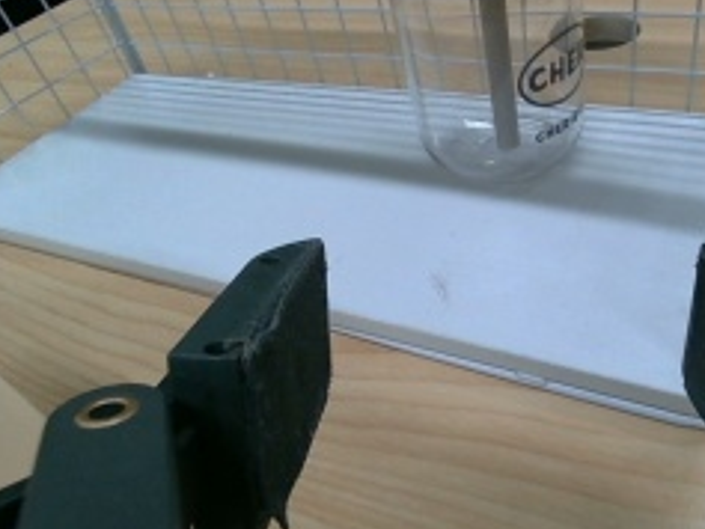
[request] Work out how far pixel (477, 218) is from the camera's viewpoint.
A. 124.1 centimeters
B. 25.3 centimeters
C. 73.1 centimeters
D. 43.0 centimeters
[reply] B
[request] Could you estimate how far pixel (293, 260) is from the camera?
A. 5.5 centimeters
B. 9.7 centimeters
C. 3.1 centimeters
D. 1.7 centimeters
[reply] B
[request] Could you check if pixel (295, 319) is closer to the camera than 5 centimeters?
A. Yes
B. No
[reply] B
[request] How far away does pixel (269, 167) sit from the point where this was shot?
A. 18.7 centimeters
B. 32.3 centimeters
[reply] B
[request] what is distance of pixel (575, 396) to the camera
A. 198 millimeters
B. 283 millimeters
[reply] A
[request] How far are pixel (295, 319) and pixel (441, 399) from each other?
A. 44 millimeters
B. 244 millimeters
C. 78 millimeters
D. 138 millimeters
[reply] D
